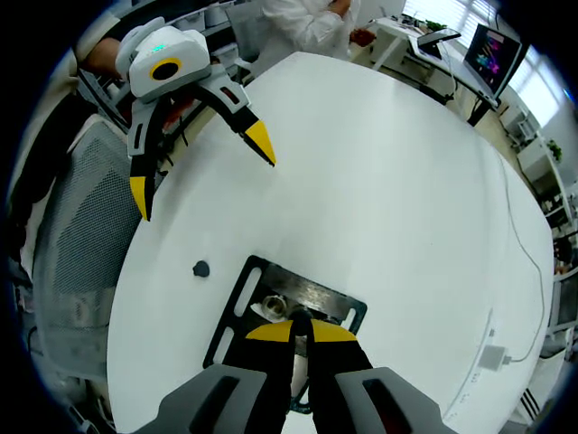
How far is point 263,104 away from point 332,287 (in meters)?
0.29

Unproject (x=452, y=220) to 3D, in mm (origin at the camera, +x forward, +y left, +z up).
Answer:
(211, -225, 13)

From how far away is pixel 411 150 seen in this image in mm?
243

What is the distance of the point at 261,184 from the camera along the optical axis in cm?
22.0

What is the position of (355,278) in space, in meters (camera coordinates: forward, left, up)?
(0.190, -0.060, -0.052)

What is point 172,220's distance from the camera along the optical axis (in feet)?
0.68

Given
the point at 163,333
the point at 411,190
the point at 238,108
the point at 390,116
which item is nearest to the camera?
the point at 238,108

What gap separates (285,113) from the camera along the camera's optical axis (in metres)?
0.26

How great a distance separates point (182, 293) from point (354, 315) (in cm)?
19.0

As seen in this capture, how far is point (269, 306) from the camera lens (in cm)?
14.1

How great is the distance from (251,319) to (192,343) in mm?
84

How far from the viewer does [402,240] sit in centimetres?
20.3

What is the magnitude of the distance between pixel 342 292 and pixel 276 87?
1.152 ft

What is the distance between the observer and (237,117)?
14.6cm

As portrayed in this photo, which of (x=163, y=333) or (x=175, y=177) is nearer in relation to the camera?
(x=163, y=333)

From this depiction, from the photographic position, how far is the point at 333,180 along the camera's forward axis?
0.22 m

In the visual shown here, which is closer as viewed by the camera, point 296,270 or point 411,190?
point 296,270
